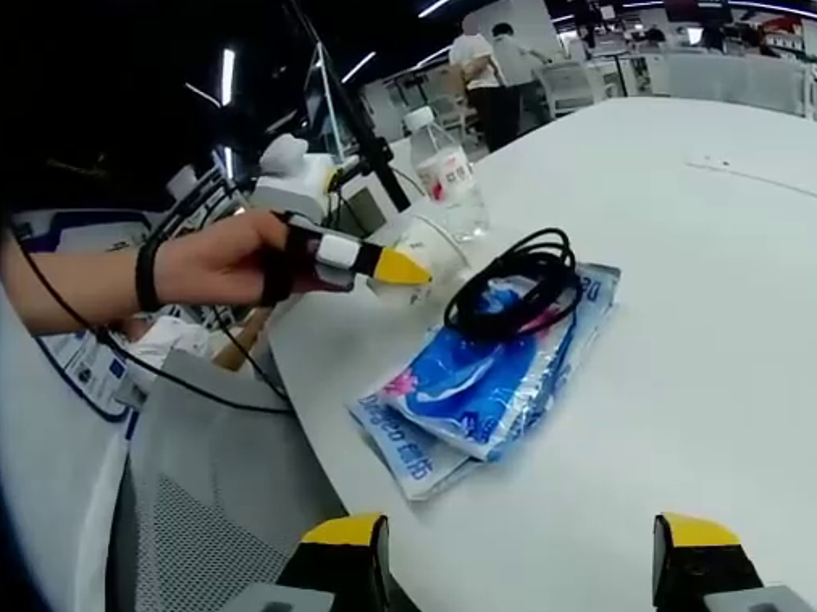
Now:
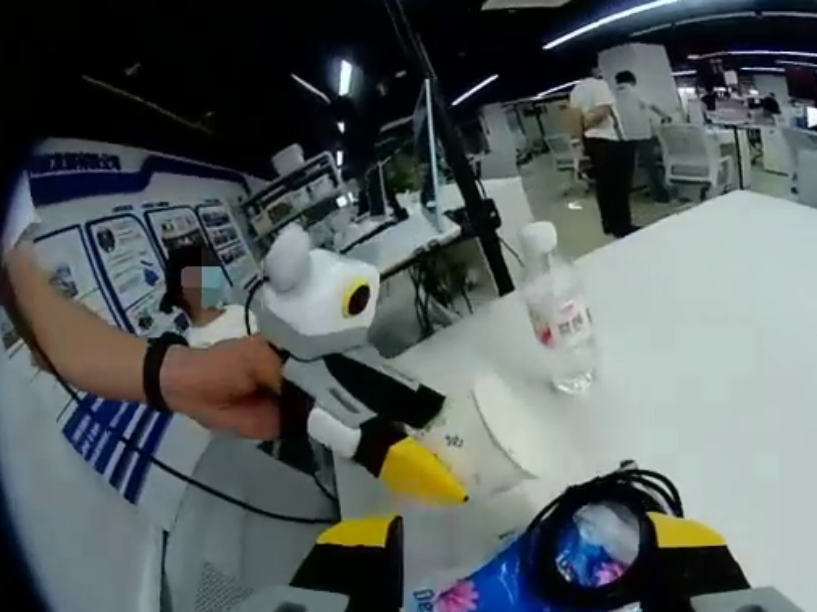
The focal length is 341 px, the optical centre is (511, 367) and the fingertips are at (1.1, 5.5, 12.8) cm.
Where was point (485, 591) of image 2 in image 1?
[422, 369]
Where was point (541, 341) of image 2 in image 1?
[434, 198]
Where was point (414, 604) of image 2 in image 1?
[361, 408]
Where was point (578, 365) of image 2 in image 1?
[469, 217]
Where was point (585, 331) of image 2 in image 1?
[469, 181]
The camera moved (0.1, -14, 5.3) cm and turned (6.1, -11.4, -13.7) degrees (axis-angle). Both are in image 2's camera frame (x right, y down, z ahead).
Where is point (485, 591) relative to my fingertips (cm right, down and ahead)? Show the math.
Match in image 1: (422, 369)
Lens distortion: too large to triangulate
Depth ≈ 20.5 cm
Right of the camera ≈ -1.9 cm
Down from the camera ≈ 16.1 cm
Offset = (right, down, depth) − fingertips = (-1.9, 16.1, 20.5) − (1.1, 5.5, 12.8) = (-3.0, 10.6, 7.7) cm
Between the fingers? no
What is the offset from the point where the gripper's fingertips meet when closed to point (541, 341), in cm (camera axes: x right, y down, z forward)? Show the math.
Match in image 1: (434, 198)
Lens distortion: too large to triangulate
Depth ≈ 32.6 cm
Right of the camera = (x − centre x) × depth / focal length = (541 − 511) × 32.6 / 341 = 2.9 cm
Down from the camera = (y − centre y) × depth / focal length = (341 − 367) × 32.6 / 341 = -2.5 cm
Offset = (right, down, depth) − fingertips = (2.9, -2.5, 32.6) − (1.1, 5.5, 12.8) = (1.8, -8.0, 19.8) cm
Between the fingers? no
